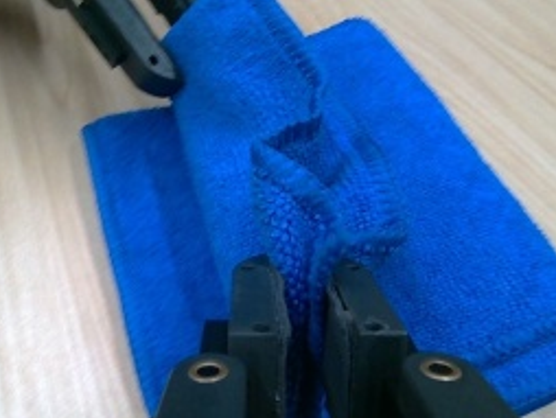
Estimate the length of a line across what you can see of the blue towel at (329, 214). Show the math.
Real span ≈ 12.3 cm
Edge pixels: (116, 274), (489, 169)
Span in the image = √((489 - 116)² + (274 - 169)²) = 387 px
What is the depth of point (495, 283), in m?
0.124
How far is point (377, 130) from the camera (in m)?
0.165
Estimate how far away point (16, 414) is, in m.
0.137
